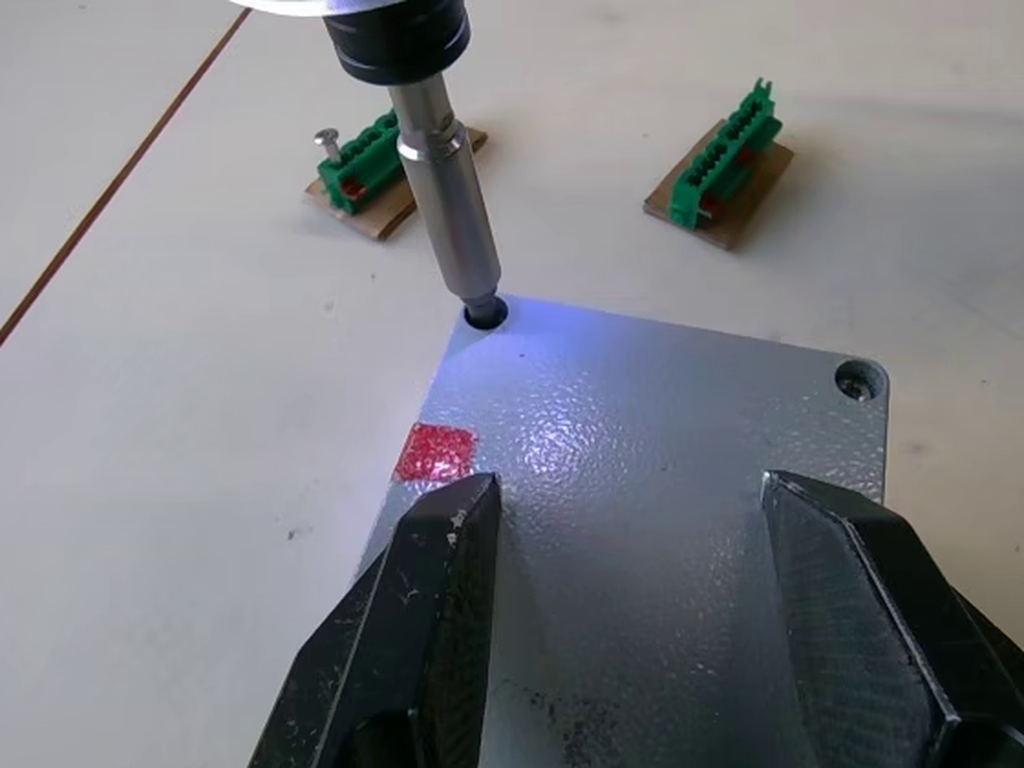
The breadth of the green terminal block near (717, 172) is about 14 mm.
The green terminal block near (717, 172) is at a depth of 191 mm.
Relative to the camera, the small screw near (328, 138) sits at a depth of 191 mm.
